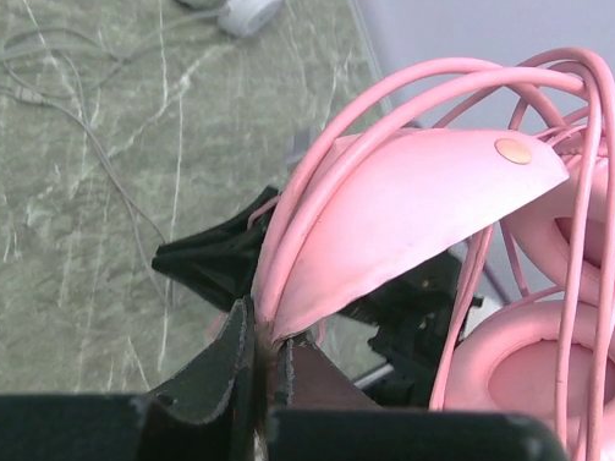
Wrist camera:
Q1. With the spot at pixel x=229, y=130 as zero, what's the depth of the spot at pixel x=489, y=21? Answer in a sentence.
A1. Relative to the spot at pixel x=229, y=130, the spot at pixel x=489, y=21 is further back by 13.0 centimeters.

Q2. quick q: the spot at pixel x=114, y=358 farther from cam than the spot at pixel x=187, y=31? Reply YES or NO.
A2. NO.

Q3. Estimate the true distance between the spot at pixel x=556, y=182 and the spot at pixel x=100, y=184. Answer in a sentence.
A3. The spot at pixel x=100, y=184 lies at a distance from the spot at pixel x=556, y=182 of about 47.3 centimeters.

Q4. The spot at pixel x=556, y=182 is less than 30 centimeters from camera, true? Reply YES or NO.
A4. YES.

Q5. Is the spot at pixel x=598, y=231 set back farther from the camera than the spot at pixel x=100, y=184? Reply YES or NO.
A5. NO.

